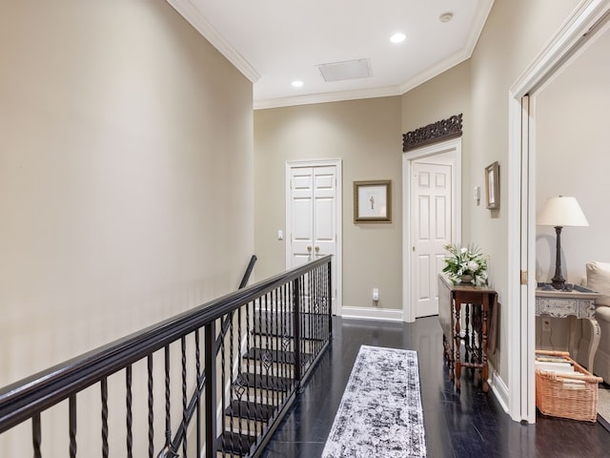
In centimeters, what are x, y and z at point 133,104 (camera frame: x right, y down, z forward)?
(-112, -82, 217)

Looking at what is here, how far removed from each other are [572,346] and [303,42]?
12.1ft

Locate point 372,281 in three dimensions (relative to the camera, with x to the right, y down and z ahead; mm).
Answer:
(924, 715, 4543)

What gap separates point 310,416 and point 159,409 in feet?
3.69

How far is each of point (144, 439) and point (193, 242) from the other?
1436mm

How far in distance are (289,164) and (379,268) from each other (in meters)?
1.95

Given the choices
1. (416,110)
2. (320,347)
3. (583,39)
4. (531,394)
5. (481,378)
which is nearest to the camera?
(583,39)

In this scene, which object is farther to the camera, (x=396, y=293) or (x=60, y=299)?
(x=396, y=293)

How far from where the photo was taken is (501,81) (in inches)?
95.1

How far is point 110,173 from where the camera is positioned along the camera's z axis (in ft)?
6.51

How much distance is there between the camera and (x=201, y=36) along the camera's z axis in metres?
2.90

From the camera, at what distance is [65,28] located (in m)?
1.70

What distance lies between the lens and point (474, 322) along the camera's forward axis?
9.28 feet

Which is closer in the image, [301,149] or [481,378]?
[481,378]

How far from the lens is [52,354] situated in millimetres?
1637

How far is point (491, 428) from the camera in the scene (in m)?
2.09

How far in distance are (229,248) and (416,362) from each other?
212 cm

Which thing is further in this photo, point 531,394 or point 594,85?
point 594,85

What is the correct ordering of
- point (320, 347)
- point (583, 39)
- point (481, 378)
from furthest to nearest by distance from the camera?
point (320, 347)
point (481, 378)
point (583, 39)

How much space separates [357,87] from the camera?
4.40 metres

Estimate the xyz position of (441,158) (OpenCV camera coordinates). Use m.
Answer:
(1.90, -0.98, 4.60)

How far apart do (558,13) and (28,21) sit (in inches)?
98.5

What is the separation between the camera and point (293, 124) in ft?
15.6
